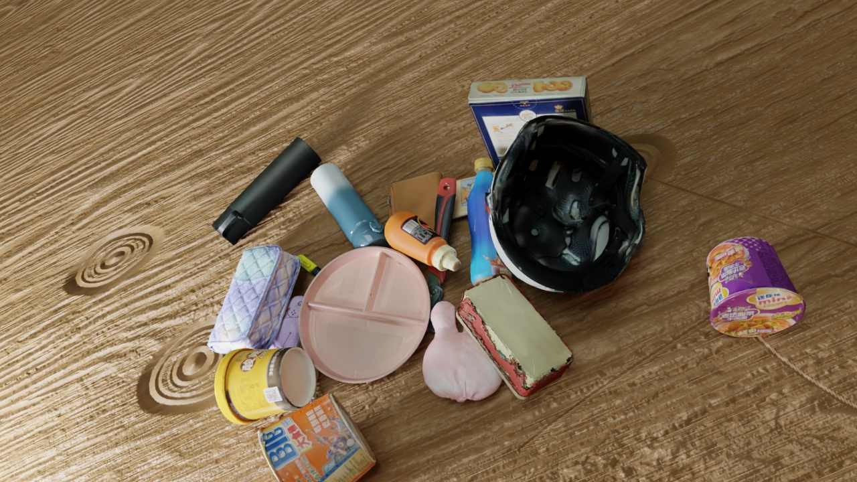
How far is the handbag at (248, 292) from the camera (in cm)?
107.4
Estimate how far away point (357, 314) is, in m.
0.985
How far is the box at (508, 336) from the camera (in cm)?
86.7
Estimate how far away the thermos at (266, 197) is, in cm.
120.3
